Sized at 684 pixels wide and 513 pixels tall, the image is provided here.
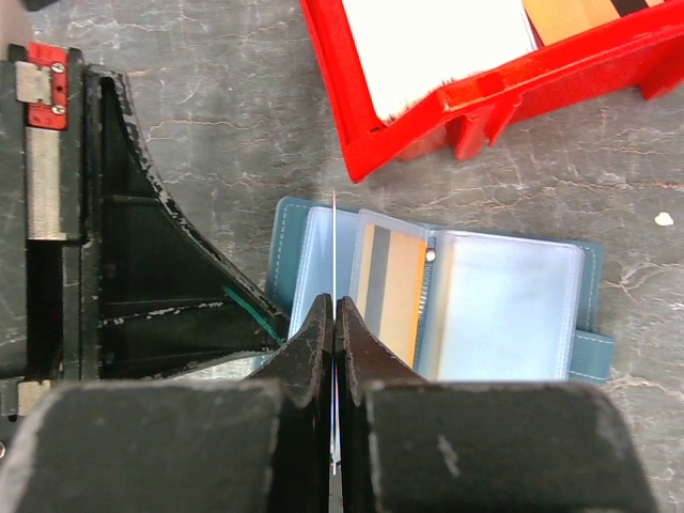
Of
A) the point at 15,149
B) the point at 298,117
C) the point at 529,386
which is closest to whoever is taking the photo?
the point at 529,386

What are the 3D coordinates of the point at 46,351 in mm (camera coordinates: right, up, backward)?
(-85, -27, -120)

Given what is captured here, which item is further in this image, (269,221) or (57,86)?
(269,221)

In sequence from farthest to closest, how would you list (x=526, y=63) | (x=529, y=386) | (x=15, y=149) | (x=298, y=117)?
(x=298, y=117) → (x=526, y=63) → (x=15, y=149) → (x=529, y=386)

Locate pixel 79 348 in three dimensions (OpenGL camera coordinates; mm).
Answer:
(-78, -27, -125)

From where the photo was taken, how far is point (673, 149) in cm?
19.5

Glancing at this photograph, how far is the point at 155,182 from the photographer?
133mm

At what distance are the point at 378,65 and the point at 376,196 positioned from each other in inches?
2.73

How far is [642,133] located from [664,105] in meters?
0.016

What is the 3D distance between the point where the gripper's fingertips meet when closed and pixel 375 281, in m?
0.044

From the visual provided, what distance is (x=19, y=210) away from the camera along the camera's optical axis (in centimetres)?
10.3

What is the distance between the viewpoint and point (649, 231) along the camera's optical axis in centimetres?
19.5

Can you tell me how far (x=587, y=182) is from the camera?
0.201 metres

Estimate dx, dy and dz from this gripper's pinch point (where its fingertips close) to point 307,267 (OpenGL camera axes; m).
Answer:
(-0.012, 0.014, -0.026)

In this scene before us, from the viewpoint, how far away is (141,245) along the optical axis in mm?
141

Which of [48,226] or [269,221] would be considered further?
[269,221]

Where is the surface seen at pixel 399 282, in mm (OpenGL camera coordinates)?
(27, -11, -194)

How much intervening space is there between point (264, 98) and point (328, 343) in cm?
17.3

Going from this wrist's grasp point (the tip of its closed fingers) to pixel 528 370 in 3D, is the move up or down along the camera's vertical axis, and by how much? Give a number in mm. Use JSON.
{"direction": "down", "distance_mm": 32}

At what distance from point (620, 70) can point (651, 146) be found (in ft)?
0.171

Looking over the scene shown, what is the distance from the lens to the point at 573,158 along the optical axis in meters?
0.202

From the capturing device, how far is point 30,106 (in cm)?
10.3

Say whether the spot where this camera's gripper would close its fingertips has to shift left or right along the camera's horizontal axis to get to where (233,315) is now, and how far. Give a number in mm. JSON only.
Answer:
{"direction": "left", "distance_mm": 40}

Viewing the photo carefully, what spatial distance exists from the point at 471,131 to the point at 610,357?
117 mm

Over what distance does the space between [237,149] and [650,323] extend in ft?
0.737

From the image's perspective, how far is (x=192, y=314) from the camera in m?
0.156

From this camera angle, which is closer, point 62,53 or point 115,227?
point 62,53
